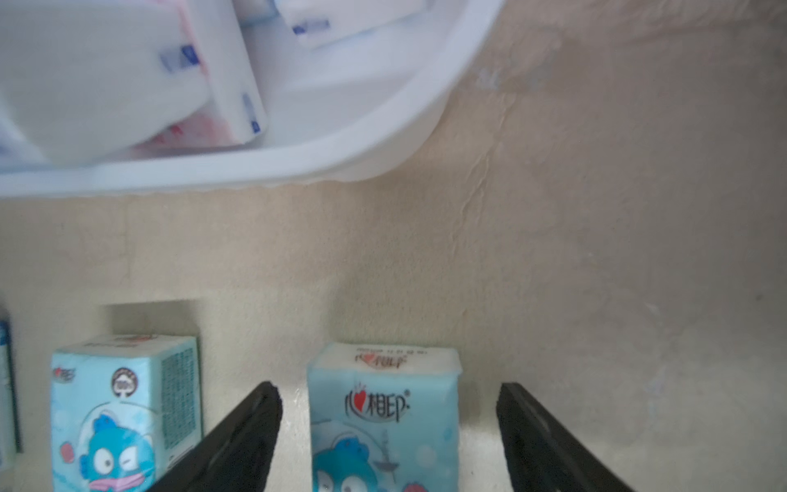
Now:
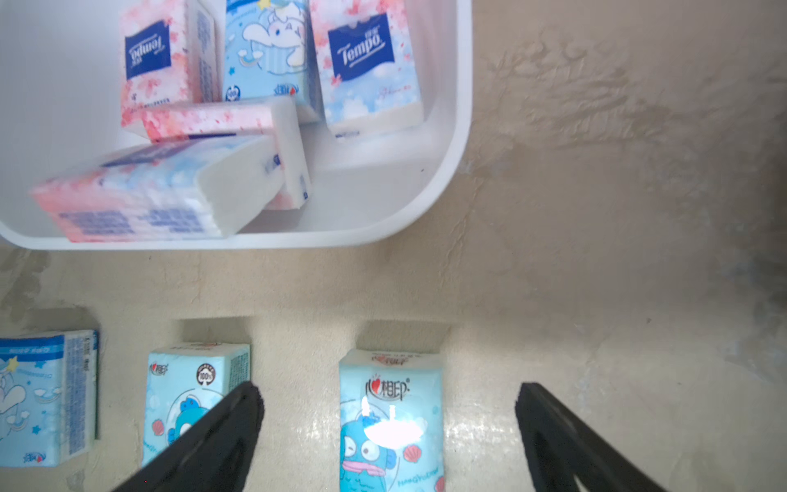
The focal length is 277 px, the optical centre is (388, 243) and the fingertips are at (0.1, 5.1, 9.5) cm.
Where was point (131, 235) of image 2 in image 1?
out of view
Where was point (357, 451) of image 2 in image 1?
[335, 490]
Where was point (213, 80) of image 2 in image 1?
out of view
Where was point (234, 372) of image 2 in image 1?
[169, 377]
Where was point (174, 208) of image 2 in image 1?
out of view
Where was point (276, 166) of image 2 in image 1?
[191, 66]
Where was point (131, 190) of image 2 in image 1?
out of view
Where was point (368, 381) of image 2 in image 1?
[349, 393]
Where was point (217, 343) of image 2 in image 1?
[151, 336]
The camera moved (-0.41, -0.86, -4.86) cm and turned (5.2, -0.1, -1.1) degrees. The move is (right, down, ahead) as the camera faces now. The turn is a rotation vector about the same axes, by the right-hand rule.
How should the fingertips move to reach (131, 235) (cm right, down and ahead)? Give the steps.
Same point in image 1: out of view, so can't triangulate
Depth by eye ≈ 11.0 cm
Right of the camera = (x - centre x) · depth / focal length = (131 - 388) · 11.0 / 277 = -10.2 cm
Down from the camera = (y - centre y) · depth / focal length = (235 - 243) · 11.0 / 277 = -0.3 cm
Offset = (right, down, depth) - fingertips = (-10.2, -0.3, 11.0) - (0.1, 5.1, 9.5) = (-10.3, -5.4, 1.5) cm
Between the fingers? no
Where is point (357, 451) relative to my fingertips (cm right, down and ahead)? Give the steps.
Same point in image 1: (335, 490)
Lens distortion: small
With the camera's turn undone = (335, 490) rotated by (-5.2, 0.1, 1.1) degrees = (325, 538)
Disparity in y = 538 - 451 = 87 px
Pixels from centre = 538 - 243 = 295 px
Depth = (focal length · move down - pixels from centre · move ahead) / disparity = (277 · (-0.86) - 295 · (-4.86)) / 87 = (-238.22 - (-1433.7)) / 87 = 1195.48 / 87 = 13.7 cm
Right of the camera ≈ -1.6 cm
Down from the camera ≈ 9.6 cm
Offset = (right, down, depth) - fingertips = (-1.6, 9.6, 13.7) - (0.1, 5.1, 9.5) = (-1.7, 4.5, 4.2) cm
Between the fingers? no
